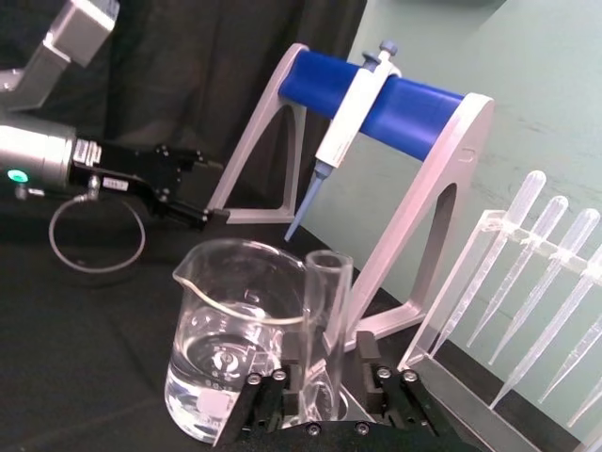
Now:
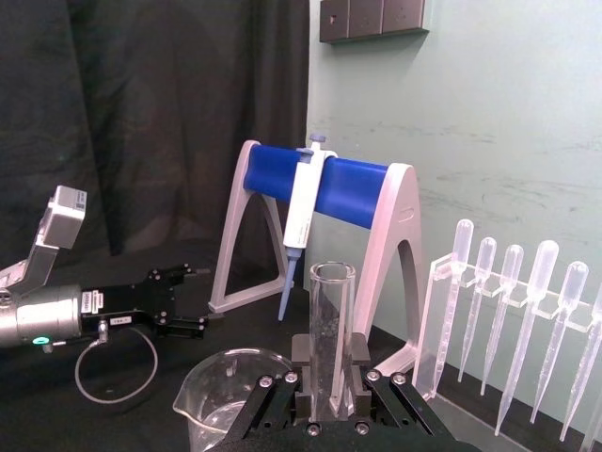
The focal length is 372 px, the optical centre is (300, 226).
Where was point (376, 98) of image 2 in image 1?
[430, 55]
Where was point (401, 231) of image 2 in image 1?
[455, 172]
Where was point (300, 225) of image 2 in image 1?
[341, 140]
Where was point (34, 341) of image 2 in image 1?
[9, 173]
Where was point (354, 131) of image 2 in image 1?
hidden
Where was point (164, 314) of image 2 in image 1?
[166, 191]
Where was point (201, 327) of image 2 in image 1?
[205, 218]
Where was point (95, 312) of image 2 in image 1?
[89, 164]
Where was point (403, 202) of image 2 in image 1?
[470, 139]
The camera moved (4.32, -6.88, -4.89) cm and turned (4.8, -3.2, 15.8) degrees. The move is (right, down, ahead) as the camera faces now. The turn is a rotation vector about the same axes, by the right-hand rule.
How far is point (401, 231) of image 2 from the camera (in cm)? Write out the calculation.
Match in image 1: (455, 172)
Lens distortion: small
Without the rotation = (455, 172) rotated by (-4.8, 3.2, -15.8) degrees = (461, 159)
Parallax in y = 159 - 231 = -72 px
Pixels from centre = 159 - 226 = -67 px
Depth = (focal length · move down - pixels from centre · move ahead) / parallax = (372 · (-6.88) - (-67) · (-4.89)) / (-72) = (-2559.36 - 327.63) / (-72) = -2886.99 / (-72) = 40.1 cm
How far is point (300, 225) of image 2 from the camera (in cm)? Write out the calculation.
Match in image 1: (341, 140)
Lens distortion: small
Without the rotation = (341, 140) rotated by (-4.8, 3.2, -15.8) degrees = (341, 161)
Parallax in y = 161 - 225 = -64 px
Pixels from centre = 161 - 226 = -65 px
Depth = (focal length · move down - pixels from centre · move ahead) / parallax = (372 · (-6.88) - (-65) · (-4.89)) / (-64) = (-2559.36 - 317.85) / (-64) = -2877.21 / (-64) = 45.0 cm
